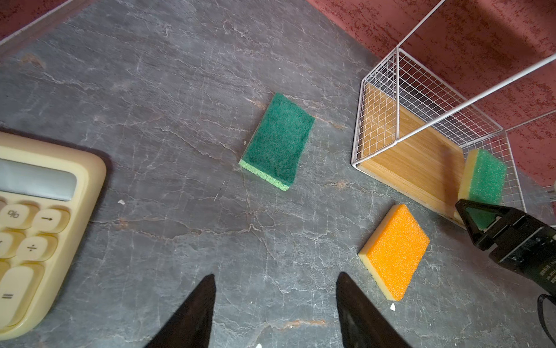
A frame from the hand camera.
**i need to know: does the cream calculator at 51,177 go farther from the camera or closer to the camera when it's moved to the orange sponge at 392,251?**
farther

**Which horizontal direction must the cream calculator at 51,177 itself travel to be centred in the picture?**
right

**The orange sponge at 392,251 stays put; if you carried the dark green sponge at 276,144 there, would you move it right or left across the image?**
right

**Assess: does a 130 mm forward motion of the gripper leave the fingertips short of the dark green sponge at 276,144? Answer yes or no.**
yes

